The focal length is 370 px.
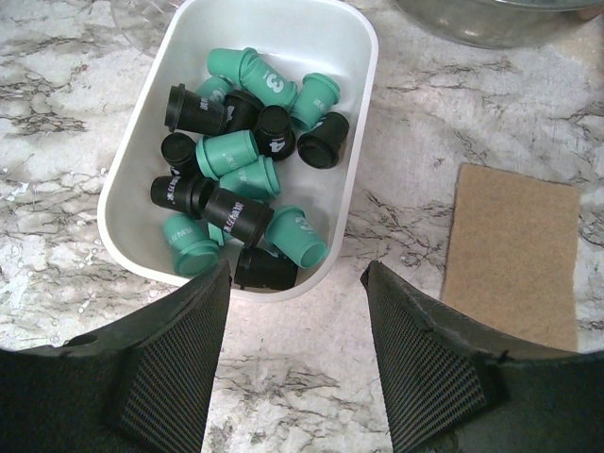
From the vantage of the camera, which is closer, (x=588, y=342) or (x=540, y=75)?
(x=588, y=342)

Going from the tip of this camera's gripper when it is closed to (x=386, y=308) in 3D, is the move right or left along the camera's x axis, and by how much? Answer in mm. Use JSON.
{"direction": "right", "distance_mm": 31}

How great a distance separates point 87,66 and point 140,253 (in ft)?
0.715

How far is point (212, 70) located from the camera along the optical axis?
30.4 centimetres

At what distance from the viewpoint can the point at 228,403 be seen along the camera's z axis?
270mm

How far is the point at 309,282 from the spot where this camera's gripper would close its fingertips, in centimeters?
7.9

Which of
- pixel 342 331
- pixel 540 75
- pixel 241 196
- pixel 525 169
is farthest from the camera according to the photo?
pixel 540 75

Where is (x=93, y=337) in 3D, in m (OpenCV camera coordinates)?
(-0.044, 0.023, 0.076)

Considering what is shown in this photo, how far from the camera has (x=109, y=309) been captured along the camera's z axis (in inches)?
11.39

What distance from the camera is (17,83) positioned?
0.349m

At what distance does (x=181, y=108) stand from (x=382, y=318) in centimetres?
21.9

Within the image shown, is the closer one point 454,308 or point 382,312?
point 382,312

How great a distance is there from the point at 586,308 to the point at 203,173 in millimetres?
317

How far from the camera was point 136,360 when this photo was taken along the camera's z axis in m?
0.065

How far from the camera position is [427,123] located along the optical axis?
13.29 inches

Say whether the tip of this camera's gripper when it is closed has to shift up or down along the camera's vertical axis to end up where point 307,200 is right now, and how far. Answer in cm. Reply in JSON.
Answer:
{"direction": "up", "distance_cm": 4.2}

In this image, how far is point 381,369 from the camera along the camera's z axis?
0.401 feet

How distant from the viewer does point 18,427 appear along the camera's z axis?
43 mm

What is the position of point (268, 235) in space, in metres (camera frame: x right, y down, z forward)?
(-0.026, 0.005, 0.275)

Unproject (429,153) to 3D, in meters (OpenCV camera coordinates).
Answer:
(0.112, -0.067, 0.329)

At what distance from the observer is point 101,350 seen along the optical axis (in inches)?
2.55

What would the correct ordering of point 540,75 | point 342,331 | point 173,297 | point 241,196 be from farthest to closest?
point 540,75 → point 342,331 → point 241,196 → point 173,297

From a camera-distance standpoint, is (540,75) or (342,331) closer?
(342,331)

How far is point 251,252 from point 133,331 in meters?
0.185

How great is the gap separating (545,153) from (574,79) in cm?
8.9

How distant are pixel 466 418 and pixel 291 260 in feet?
0.699

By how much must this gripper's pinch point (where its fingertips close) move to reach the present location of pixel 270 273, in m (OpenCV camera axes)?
(-0.019, 0.014, 0.118)
